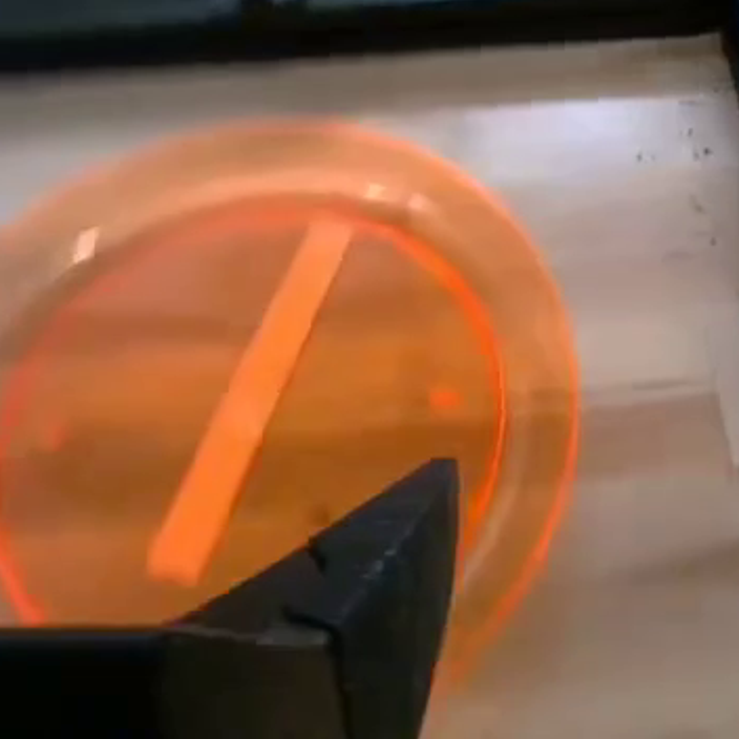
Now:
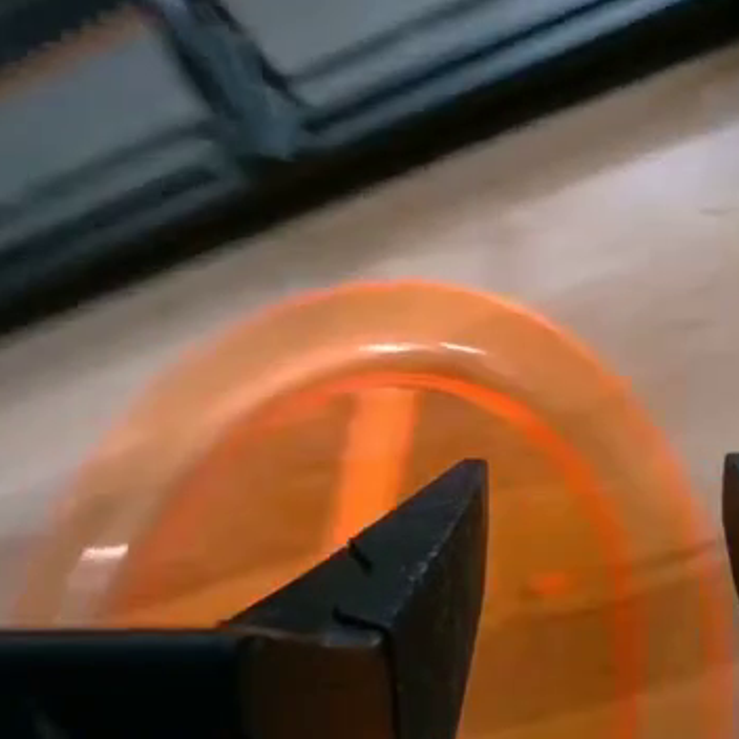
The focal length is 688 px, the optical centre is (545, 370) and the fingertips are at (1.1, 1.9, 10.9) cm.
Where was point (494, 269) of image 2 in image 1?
[454, 150]
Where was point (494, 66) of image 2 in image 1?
out of view
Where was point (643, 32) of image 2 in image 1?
[610, 1]
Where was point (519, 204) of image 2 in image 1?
[486, 106]
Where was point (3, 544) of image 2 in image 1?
out of view
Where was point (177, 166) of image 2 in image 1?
out of view
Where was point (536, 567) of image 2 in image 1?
[431, 383]
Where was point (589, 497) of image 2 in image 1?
[489, 340]
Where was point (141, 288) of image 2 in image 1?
[110, 79]
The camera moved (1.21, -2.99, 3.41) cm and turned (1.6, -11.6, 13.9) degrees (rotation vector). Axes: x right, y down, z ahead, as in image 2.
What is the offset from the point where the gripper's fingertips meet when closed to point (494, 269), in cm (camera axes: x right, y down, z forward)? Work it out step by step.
Same point in image 1: (454, 150)
Lens distortion: small
With the camera's turn undone = (454, 150) rotated by (-1.6, 11.6, -13.9) degrees = (546, 185)
Parallax in y = 185 - 269 = -84 px
Pixels from centre = 185 - 370 = -185 px
Depth = (focal length × move down - pixels from centre × move ahead) / parallax = (688 × (-2.99) - (-185) × 3.41) / (-84) = (-2057.12 - (-630.85)) / (-84) = -1426.27 / (-84) = 17.0 cm
Right of the camera = (x - centre x) × depth / focal length = (494 - 545) × 17.0 / 688 = -1.3 cm
Down from the camera = (y - centre y) × depth / focal length = (269 - 370) × 17.0 / 688 = -2.5 cm
Offset = (right, down, depth) - fingertips = (-1.3, -2.5, 17.0) - (1.1, 1.9, 10.9) = (-2.4, -4.4, 6.1) cm
Is that point where the fingertips would close? no
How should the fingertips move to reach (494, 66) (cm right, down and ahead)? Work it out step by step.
Same point in image 1: out of view, so can't triangulate
Depth ≈ 17.8 cm
Right of the camera = (x - centre x) × depth / focal length = (494 - 545) × 17.8 / 688 = -1.3 cm
Down from the camera = (y - centre y) × depth / focal length = (66 - 370) × 17.8 / 688 = -7.9 cm
Offset = (right, down, depth) - fingertips = (-1.3, -7.9, 17.8) - (1.1, 1.9, 10.9) = (-2.4, -9.8, 6.9) cm
Is that point where the fingertips would close? no
